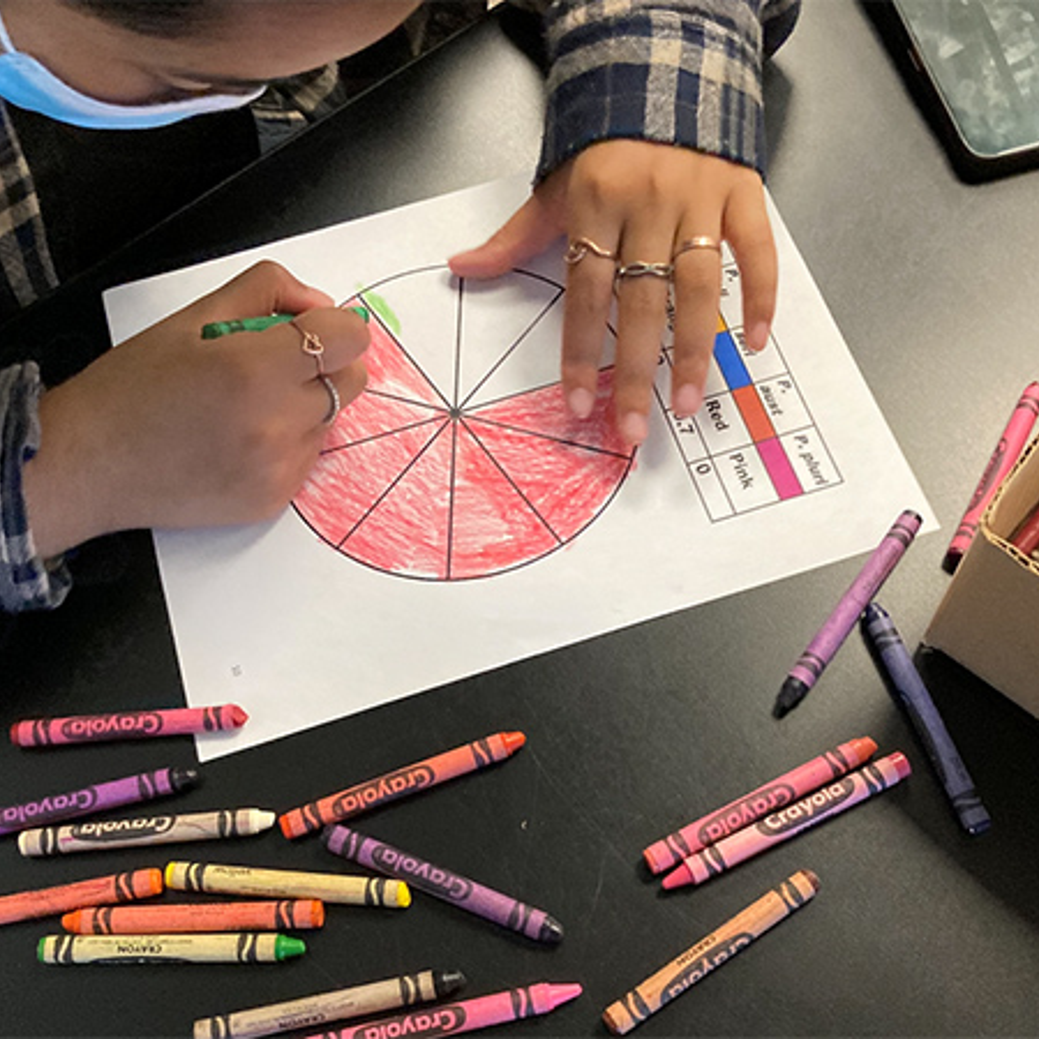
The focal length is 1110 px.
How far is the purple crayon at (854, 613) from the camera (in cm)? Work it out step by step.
Edge pixels: (917, 513), (774, 717)
Real size ≈ 13.6 cm
Size in pixels = √((917 - 774)² + (717 - 513)²) = 249 px
Distance from the camera = focal length · real size / size in pixels = 1110 · 13.6 / 249 = 60.6 cm
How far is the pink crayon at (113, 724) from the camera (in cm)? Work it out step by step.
Edge pixels: (9, 736), (248, 716)
Real size ≈ 12.7 cm
Size in pixels = √((248 - 9)² + (736 - 716)²) = 240 px
Distance from the camera = focal length · real size / size in pixels = 1110 · 12.7 / 240 = 58.7 cm
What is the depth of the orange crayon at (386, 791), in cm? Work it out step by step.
Edge pixels: (280, 829), (525, 736)
Real size ≈ 13.5 cm
Size in pixels = √((525 - 280)² + (829 - 736)²) = 262 px
Distance from the camera = focal length · real size / size in pixels = 1110 · 13.5 / 262 = 57.2 cm
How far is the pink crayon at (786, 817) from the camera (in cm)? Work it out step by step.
Edge pixels: (662, 888), (909, 761)
Real size ≈ 14.0 cm
Size in pixels = √((909 - 662)² + (888 - 761)²) = 278 px
Distance from the camera = focal length · real size / size in pixels = 1110 · 14.0 / 278 = 55.9 cm
